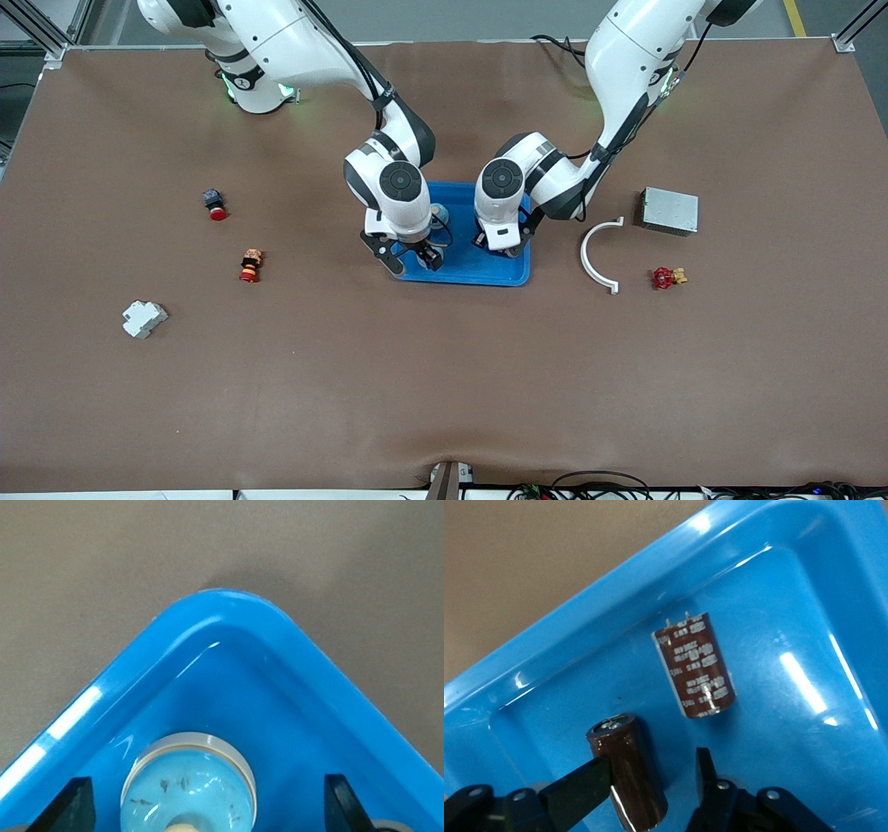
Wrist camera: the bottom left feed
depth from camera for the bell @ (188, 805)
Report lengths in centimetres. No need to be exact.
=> 16 centimetres.
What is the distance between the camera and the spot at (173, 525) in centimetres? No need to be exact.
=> 18 centimetres.
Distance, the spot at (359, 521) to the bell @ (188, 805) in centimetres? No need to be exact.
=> 15 centimetres.
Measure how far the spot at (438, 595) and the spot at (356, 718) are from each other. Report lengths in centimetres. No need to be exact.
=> 8 centimetres.
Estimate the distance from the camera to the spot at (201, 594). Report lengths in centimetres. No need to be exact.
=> 15 centimetres.
